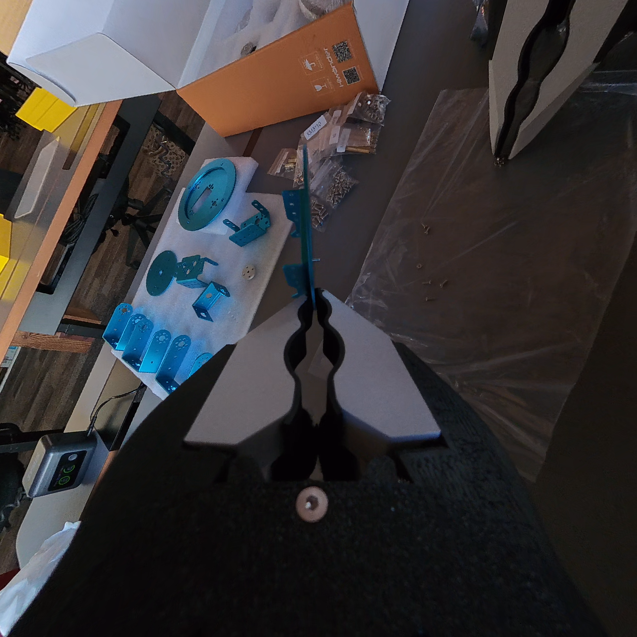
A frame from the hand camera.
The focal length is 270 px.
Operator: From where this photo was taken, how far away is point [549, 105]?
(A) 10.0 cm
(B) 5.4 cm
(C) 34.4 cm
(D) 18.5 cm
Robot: D
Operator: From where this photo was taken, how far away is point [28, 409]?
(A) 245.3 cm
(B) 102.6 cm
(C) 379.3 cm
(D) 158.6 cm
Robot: A
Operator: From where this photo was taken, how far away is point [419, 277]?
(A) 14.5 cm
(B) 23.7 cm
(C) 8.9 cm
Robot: B
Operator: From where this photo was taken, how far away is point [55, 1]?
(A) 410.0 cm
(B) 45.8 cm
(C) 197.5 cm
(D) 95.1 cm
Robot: B
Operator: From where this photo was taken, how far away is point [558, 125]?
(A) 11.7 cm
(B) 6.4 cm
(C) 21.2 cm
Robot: C
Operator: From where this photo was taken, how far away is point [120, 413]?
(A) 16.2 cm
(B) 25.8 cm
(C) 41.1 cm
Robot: C
